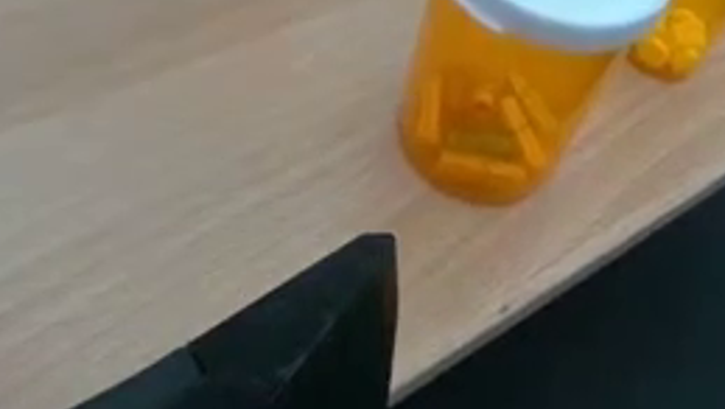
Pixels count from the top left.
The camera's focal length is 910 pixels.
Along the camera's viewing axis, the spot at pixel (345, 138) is 0.207 m out.
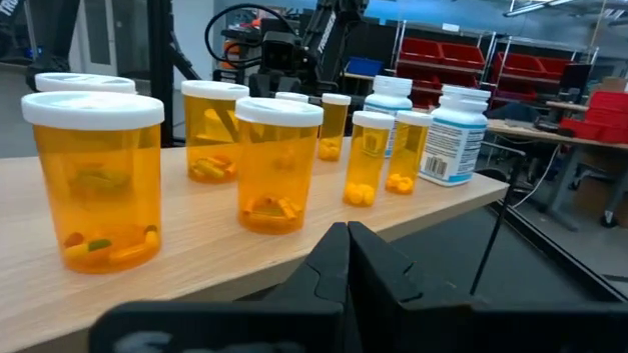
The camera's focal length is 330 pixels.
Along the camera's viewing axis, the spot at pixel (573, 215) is 3.035 m out.
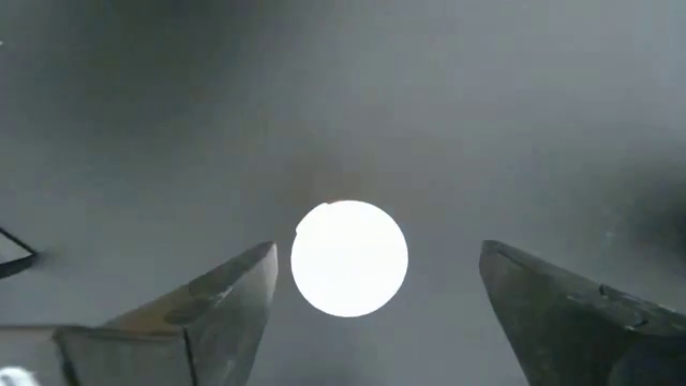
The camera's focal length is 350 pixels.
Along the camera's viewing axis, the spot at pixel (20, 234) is 0.188 m out.
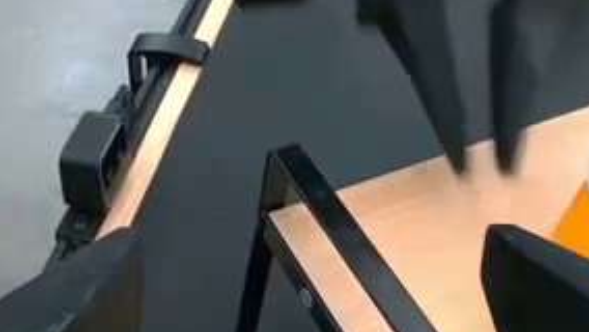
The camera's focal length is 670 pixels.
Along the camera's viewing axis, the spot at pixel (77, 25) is 1.909 m out.
